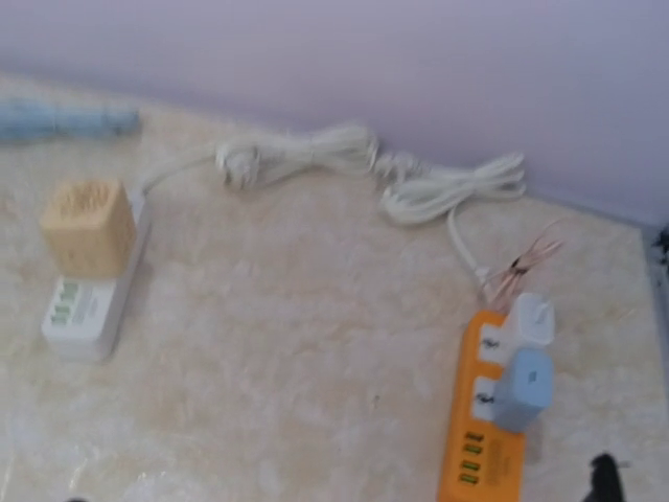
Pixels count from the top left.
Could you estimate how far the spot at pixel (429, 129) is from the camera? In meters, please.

From the lens, the spot at pixel (429, 129) is about 0.577 meters away.

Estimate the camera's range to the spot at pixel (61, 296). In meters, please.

The spot at pixel (61, 296) lies at roughly 0.392 meters from the camera.

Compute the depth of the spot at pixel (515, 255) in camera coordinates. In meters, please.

Relative to the camera, the spot at pixel (515, 255) sits at a depth of 0.512 meters.

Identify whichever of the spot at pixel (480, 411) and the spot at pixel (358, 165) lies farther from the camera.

Comparing the spot at pixel (480, 411) with the spot at pixel (358, 165), the object at greater depth is the spot at pixel (358, 165).

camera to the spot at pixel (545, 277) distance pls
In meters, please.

The spot at pixel (545, 277) has a depth from the camera of 0.497 meters.

